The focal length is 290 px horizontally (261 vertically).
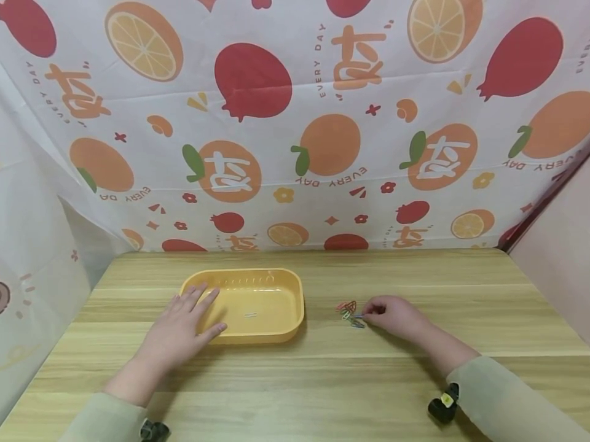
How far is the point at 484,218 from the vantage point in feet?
2.326

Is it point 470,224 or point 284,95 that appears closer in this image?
point 284,95

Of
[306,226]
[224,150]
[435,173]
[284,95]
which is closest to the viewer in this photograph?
[284,95]

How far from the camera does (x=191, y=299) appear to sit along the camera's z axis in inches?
20.72

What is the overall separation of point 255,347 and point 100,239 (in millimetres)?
464

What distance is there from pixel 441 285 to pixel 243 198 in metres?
0.494

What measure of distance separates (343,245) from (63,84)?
25.76 inches

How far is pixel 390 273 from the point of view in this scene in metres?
0.706

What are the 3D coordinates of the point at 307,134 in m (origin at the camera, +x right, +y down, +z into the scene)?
(0.021, -0.167, 0.503)

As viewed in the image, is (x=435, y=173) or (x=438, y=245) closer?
(x=435, y=173)

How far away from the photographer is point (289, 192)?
597 mm

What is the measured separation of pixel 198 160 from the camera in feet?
1.735

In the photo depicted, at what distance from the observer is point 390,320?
0.526 meters

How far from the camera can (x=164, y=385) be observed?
482 mm

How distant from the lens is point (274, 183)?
0.578 meters

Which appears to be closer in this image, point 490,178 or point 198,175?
point 198,175

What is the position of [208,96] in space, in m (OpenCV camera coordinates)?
(-0.136, -0.217, 0.446)

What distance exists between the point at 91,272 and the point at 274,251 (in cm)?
45.1

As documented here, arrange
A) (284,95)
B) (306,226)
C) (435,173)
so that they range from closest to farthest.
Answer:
(284,95)
(435,173)
(306,226)

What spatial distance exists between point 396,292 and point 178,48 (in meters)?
0.644

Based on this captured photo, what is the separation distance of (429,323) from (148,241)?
0.648 meters

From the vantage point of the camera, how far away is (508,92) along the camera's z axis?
1.621 feet

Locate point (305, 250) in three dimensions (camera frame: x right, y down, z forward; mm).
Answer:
(28, 85, 769)
